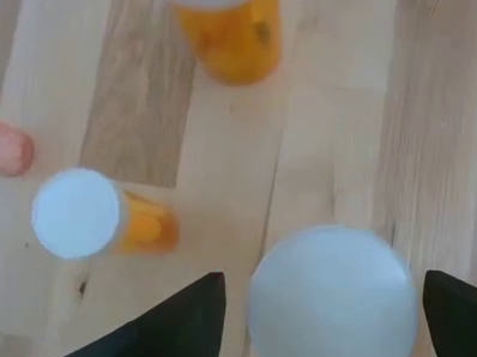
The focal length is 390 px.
<question>is the white cap at pixel column 77, row 215 down or up from the wide orange bottle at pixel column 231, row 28 in the frame</question>
<answer>down</answer>
<question>On which side of the gripper does the white cap at pixel column 77, row 215 appear in the picture, right or left?</question>
<answer>left</answer>
<question>Left or right: which way does the wide orange bottle travel to reach the white cap at pixel column 77, row 215 in this shot?</question>
<answer>left</answer>
